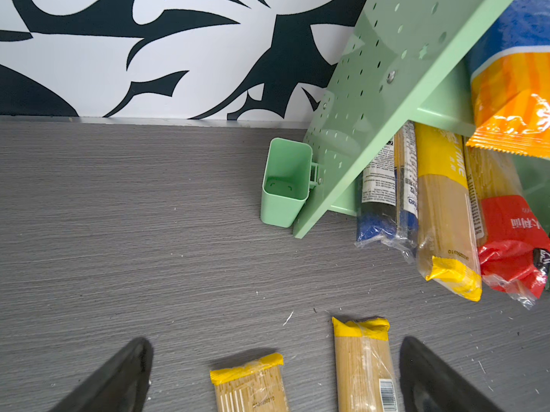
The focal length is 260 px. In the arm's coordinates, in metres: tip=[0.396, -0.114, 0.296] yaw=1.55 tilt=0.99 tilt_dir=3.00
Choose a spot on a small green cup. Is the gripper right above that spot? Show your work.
Small green cup: at (291, 169)
Where the gripper would land: (230, 359)
Offset right in the image ≈ 0.077 m
Offset up in the image ≈ 0.251 m
Image right, in the arm's axes = (cos(yaw), sin(yaw)) = (cos(1.55), sin(1.55)) = (0.021, 1.000)
Image up, in the arm's axes = (-sin(yaw), cos(yaw)) = (-1.000, 0.021)
Move = offset right × image right + offset up × image up = 0.077 × (0.021, 1.000) + 0.251 × (-1.000, 0.021) = (-0.249, 0.082) m
Target = tip + move = (0.396, -0.114) + (-0.249, 0.082) = (0.147, -0.032) m
Length of the move = √((-0.249)² + 0.082²) = 0.262 m
Lined up (within 0.02 m)? 0.262 ≥ 0.02, so no
